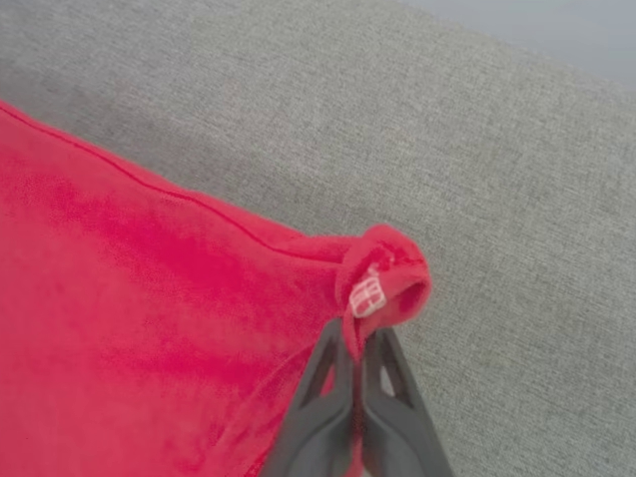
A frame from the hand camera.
Q: Judging by depth only, is the point at (95, 7) nearer to the viewer than the point at (517, 259)?
(A) Yes
(B) No
A: B
Q: Tell me the distance from the camera to the point at (59, 110).
(A) 11.9 cm
(B) 6.2 cm
(C) 23.0 cm
(D) 3.2 cm
A: C
Q: Camera-to-point at (416, 20) range?
(A) 35.2 cm
(B) 24.9 cm
(C) 49.7 cm
(D) 17.6 cm
A: B
Q: Tell me how far into the scene the point at (333, 196) sits, measured from the camera.
(A) 32.5 cm
(B) 20.8 cm
A: B
